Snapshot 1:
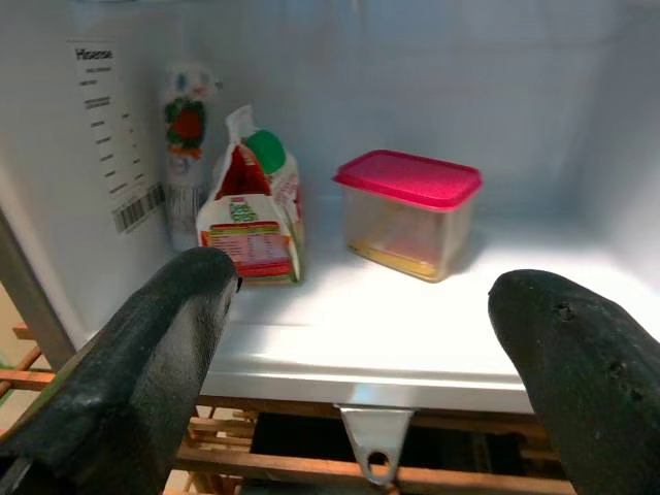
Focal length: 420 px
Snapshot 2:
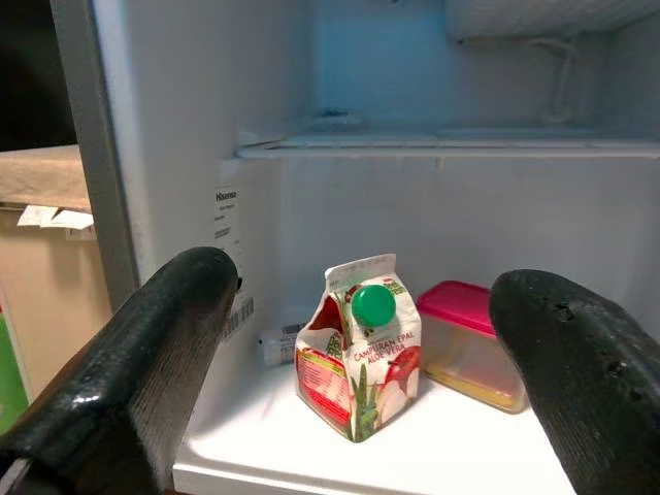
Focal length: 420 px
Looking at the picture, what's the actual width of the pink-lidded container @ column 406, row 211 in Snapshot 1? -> 91 mm
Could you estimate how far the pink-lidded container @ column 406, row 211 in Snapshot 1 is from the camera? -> 276 mm
